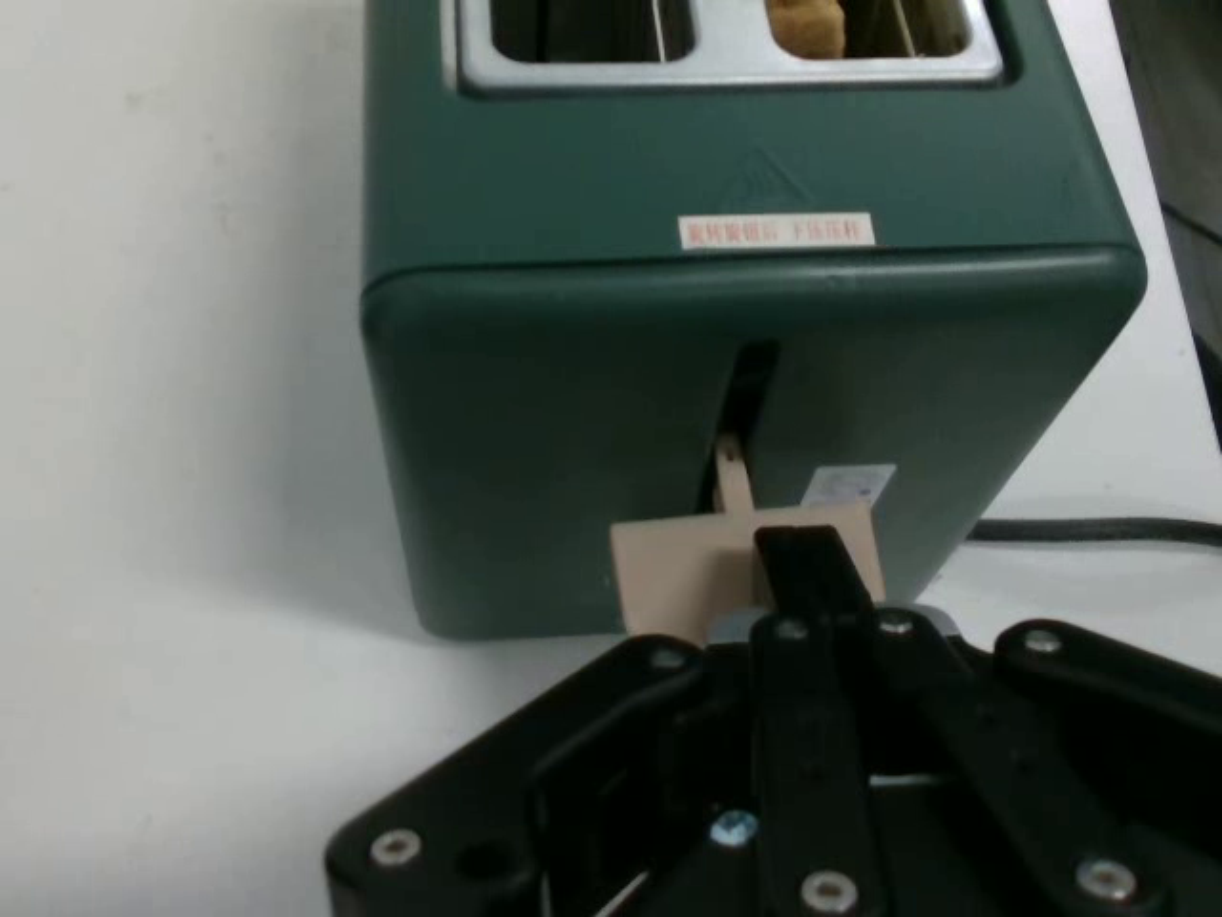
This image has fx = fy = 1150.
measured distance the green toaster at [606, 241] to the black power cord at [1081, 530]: 21 centimetres.
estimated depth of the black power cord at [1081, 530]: 33 centimetres.
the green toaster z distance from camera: 18 centimetres.
